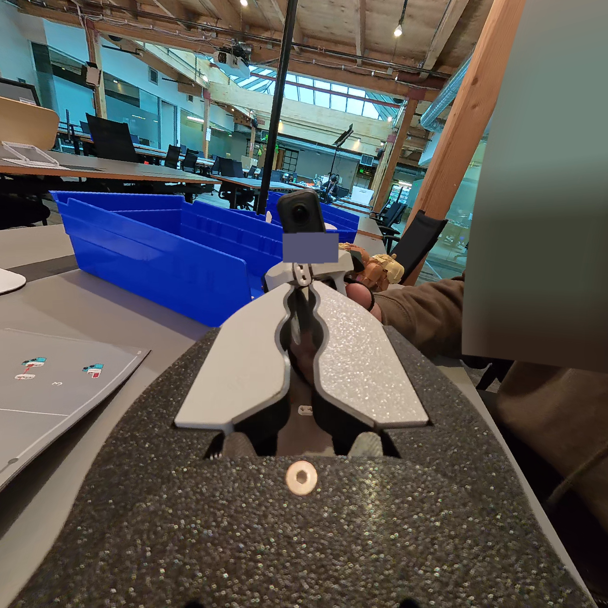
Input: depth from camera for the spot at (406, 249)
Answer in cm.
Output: 112.7 cm
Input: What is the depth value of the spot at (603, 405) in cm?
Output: 19.8 cm
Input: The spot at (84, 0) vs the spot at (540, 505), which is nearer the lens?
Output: The spot at (540, 505)
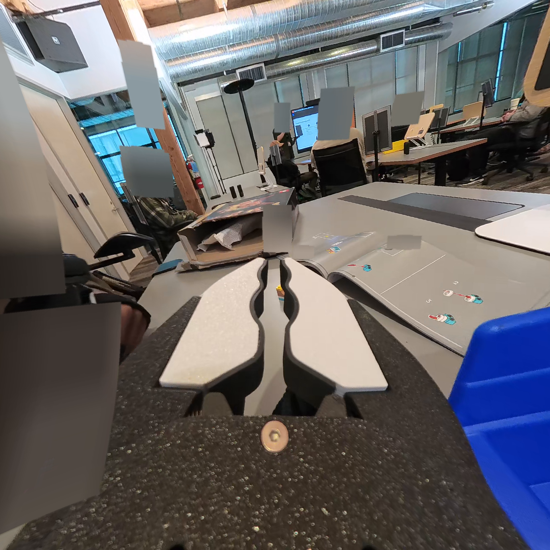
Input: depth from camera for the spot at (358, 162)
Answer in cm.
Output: 217.1 cm
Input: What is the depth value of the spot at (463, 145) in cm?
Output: 201.2 cm
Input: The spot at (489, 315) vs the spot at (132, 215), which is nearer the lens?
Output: The spot at (489, 315)
